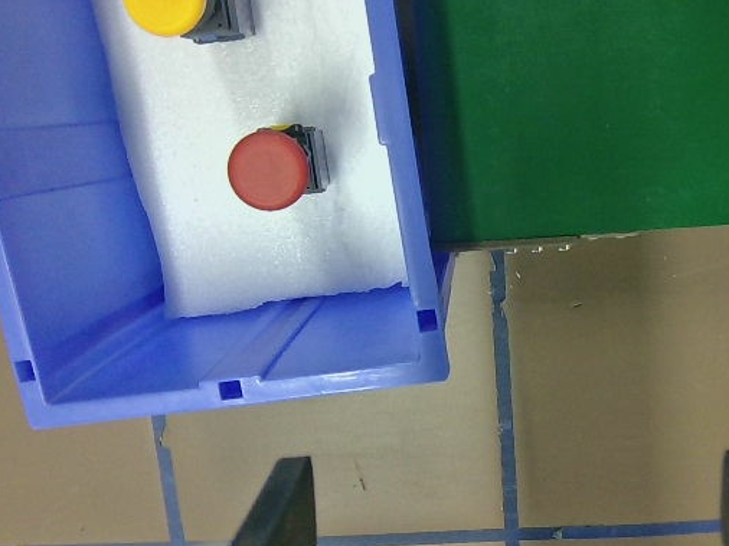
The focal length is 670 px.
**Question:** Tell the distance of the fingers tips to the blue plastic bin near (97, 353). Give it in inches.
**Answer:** The gap is 10.9 in.

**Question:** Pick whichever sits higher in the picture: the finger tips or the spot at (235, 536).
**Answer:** The finger tips are higher in the picture.

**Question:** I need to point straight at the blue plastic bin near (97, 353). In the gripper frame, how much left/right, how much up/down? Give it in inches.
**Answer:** Go 8.0 in to the left and 1.1 in down.

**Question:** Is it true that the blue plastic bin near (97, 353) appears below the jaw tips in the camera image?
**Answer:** No.

